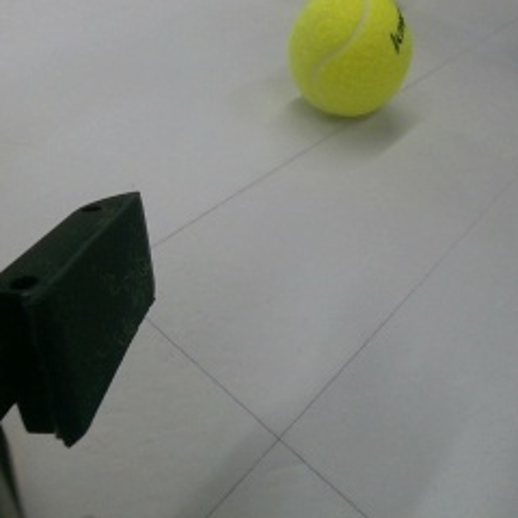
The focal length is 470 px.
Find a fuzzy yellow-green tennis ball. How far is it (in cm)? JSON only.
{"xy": [348, 48], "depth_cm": 22.7}
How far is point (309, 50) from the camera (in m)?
0.234
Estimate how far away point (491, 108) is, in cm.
29.2
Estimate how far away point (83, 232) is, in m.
0.082
